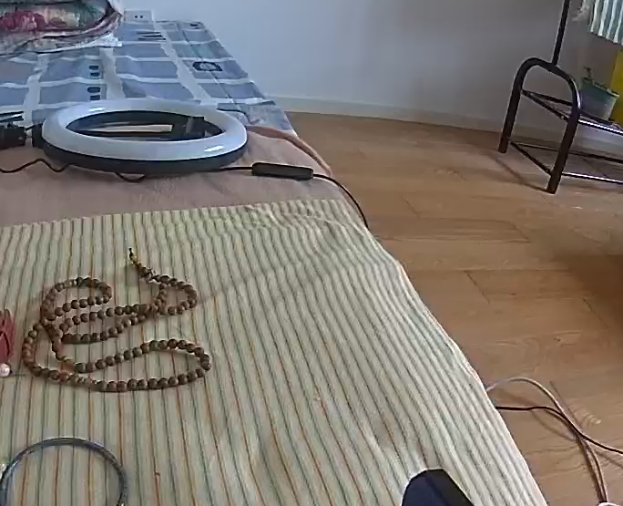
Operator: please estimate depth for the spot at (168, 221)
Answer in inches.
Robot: Close to 20.2 inches.
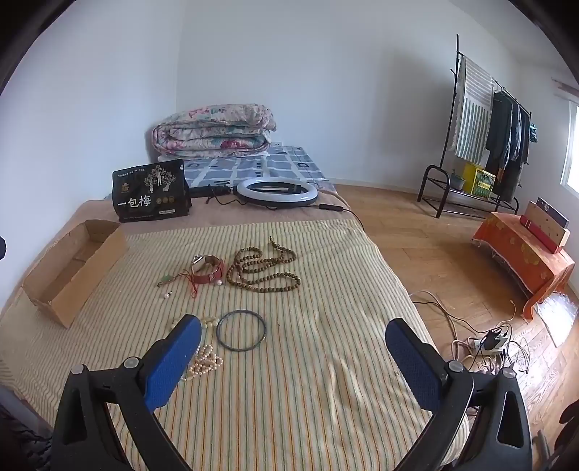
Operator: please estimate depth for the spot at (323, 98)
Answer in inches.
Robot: Close to 56.0 inches.
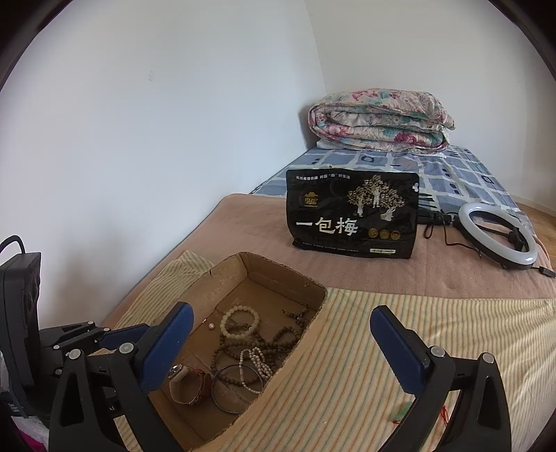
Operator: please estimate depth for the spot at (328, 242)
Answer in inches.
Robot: Close to 15.2 inches.
